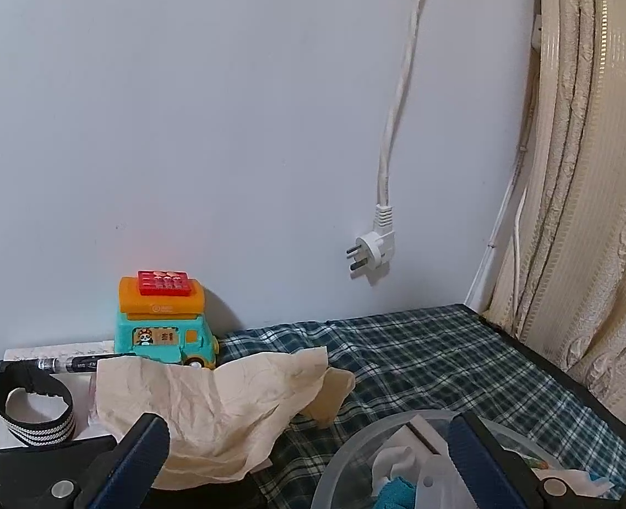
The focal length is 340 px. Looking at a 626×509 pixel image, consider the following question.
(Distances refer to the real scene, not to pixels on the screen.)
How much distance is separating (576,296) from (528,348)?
12.6cm

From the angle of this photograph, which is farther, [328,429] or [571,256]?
[571,256]

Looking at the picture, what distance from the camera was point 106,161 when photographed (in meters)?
0.211

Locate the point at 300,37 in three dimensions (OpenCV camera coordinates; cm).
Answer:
(-1.0, -18.8, 24.7)

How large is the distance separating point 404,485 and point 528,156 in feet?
1.801

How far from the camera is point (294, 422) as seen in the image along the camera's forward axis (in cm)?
21.6

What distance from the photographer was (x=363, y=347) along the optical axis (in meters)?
0.342

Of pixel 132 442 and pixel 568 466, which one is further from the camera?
pixel 568 466

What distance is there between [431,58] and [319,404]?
370 millimetres

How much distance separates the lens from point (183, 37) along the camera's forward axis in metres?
0.203

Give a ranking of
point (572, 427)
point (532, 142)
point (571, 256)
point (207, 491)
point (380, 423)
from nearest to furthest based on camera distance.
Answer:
1. point (207, 491)
2. point (380, 423)
3. point (572, 427)
4. point (571, 256)
5. point (532, 142)

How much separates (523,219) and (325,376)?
1.355ft

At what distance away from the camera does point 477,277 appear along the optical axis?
551mm

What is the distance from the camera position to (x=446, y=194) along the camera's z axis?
0.426 metres

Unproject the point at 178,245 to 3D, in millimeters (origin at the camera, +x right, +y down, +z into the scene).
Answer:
(-111, -10, 265)

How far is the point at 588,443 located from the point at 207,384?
0.424 meters

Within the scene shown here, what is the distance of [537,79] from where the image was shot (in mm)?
450

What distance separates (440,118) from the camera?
368mm

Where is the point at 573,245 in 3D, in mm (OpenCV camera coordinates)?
(361, -31, 371)

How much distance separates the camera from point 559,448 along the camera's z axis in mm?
240

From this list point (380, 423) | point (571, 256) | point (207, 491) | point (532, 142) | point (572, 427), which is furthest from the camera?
point (532, 142)

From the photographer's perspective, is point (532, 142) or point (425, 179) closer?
point (425, 179)

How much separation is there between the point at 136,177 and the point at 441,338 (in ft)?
1.294
